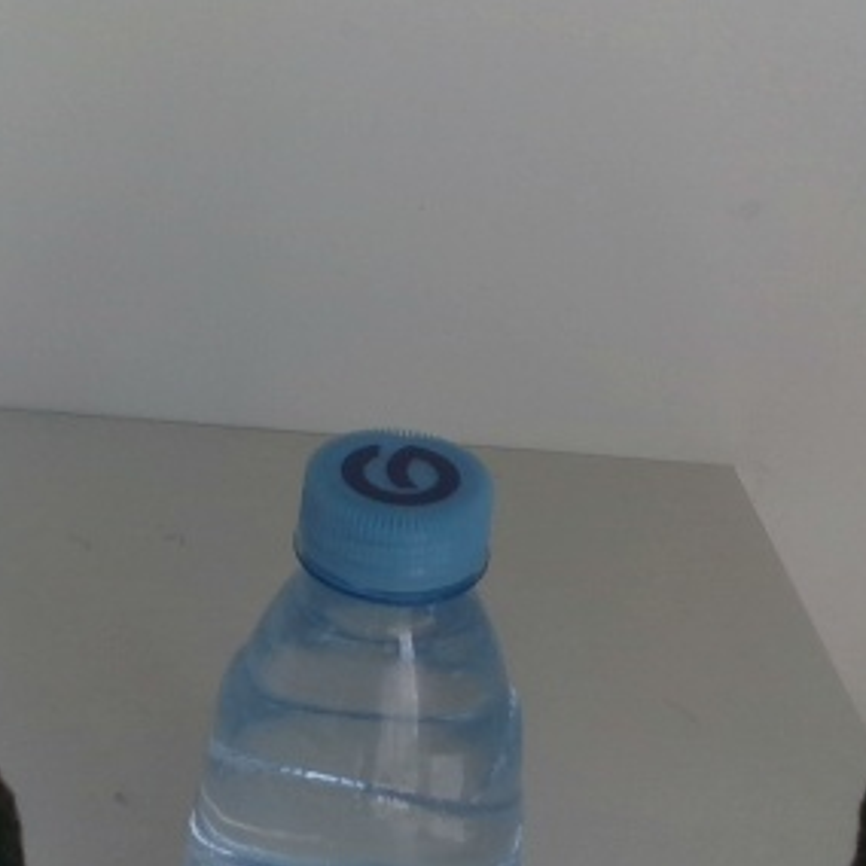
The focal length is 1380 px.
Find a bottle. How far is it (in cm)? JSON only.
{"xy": [352, 846], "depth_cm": 23.4}
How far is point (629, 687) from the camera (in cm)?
44.4
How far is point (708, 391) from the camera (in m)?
0.554
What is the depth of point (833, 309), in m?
0.535
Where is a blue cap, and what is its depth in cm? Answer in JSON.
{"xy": [391, 538], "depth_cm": 20.8}
